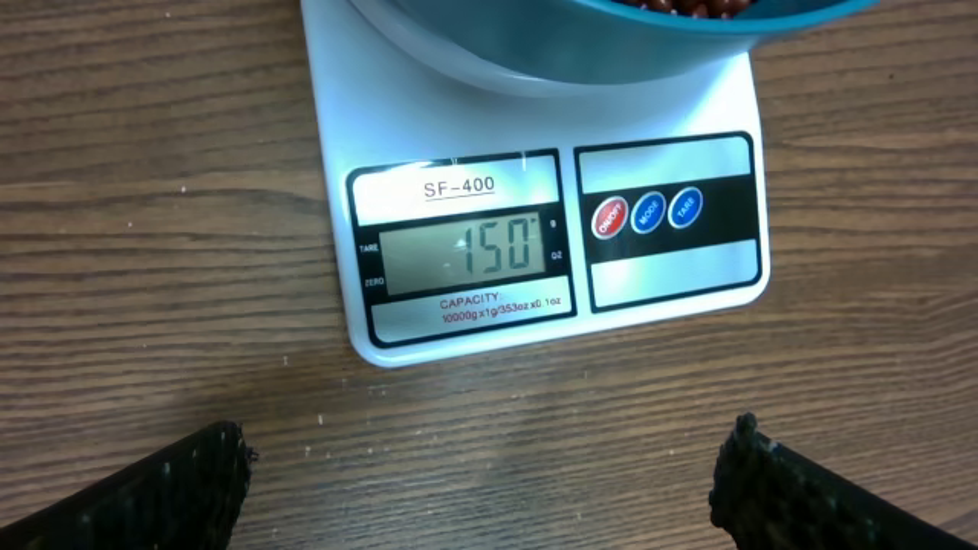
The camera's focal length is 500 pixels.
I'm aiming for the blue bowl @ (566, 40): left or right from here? For the blue bowl @ (566, 40), it's right.
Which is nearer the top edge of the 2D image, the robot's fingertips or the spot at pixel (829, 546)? The robot's fingertips are closer to the top edge than the spot at pixel (829, 546).
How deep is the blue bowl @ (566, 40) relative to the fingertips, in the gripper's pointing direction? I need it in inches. The blue bowl @ (566, 40): 1.3 in.
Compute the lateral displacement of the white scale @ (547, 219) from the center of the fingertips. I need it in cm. 2.0 cm to the right to line up with the white scale @ (547, 219).
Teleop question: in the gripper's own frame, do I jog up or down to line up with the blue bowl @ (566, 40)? In the gripper's own frame, the vertical direction toward the blue bowl @ (566, 40) is up.
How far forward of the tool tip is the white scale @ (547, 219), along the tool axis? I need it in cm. It's 8.5 cm.
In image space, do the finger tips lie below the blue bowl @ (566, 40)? Yes.
